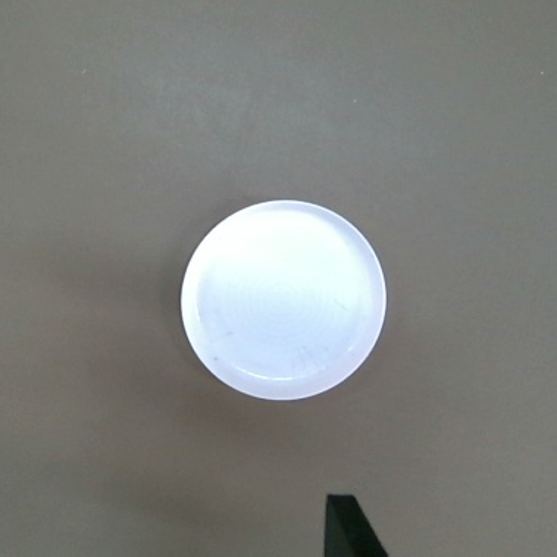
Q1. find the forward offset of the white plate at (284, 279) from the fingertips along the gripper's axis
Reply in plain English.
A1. The along-axis distance from the fingertips to the white plate at (284, 279) works out to 37.2 cm.

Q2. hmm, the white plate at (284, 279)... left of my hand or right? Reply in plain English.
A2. Relative to the gripper, the white plate at (284, 279) is on the right.

